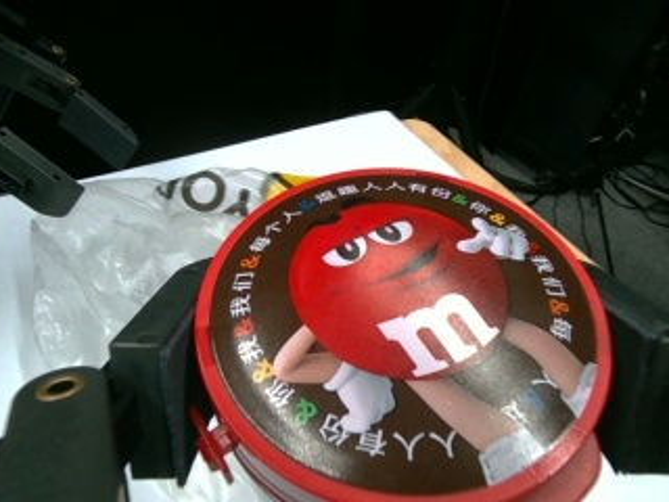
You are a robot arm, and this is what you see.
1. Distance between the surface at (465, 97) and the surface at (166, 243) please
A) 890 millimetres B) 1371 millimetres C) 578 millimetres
B
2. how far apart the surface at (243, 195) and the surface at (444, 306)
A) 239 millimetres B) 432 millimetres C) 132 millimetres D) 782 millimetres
A
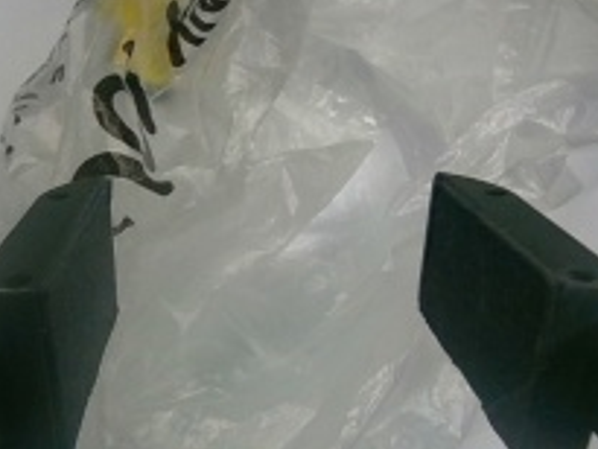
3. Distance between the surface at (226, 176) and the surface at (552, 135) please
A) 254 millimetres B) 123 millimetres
B
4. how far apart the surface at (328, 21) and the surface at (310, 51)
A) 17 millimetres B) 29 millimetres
A
